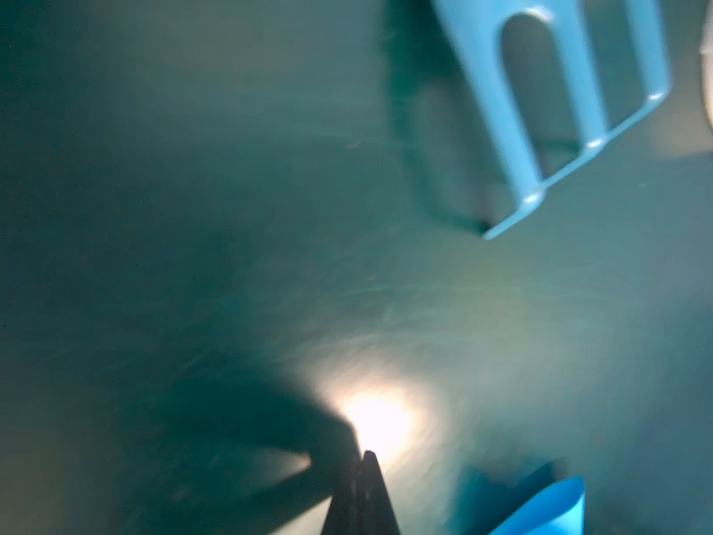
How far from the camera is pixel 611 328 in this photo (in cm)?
14.7

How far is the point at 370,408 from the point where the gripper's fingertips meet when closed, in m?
0.012

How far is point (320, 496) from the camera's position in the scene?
0.094m

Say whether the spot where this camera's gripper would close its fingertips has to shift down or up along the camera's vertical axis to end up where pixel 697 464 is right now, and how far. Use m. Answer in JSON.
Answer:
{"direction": "down", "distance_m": 0.081}

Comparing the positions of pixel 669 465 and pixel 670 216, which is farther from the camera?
pixel 669 465

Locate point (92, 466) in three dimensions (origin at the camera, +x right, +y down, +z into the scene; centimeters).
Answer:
(-6.3, 4.4, 7.0)

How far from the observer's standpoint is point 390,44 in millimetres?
89

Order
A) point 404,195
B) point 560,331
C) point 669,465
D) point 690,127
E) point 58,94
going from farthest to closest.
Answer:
point 669,465 → point 690,127 → point 560,331 → point 404,195 → point 58,94

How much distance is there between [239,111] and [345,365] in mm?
72

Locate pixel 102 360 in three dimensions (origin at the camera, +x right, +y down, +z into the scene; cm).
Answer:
(-5.9, 2.0, 6.9)

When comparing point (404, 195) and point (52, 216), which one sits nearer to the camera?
point (52, 216)

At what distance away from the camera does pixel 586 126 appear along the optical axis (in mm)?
94

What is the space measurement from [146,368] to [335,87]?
0.083 m

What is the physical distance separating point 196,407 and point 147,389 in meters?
0.012

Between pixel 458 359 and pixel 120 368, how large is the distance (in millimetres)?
102

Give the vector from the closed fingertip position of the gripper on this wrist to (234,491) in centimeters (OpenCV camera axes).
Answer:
(-3.5, 0.6, -0.9)

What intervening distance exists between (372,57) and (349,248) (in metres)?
0.052

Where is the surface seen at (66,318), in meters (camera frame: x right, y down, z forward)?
(-0.063, 0.011, 0.066)

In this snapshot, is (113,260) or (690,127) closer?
(113,260)

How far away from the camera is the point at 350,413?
95 mm

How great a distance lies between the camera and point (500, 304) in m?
0.116

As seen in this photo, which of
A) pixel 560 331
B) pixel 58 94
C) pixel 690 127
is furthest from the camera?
pixel 690 127

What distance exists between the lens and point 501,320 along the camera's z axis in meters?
0.117

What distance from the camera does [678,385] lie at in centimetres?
18.3

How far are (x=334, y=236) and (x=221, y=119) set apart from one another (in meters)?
0.039

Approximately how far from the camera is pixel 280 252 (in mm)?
82

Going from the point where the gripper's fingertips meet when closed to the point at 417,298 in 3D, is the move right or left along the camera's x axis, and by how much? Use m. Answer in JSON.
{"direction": "right", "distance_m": 0.020}
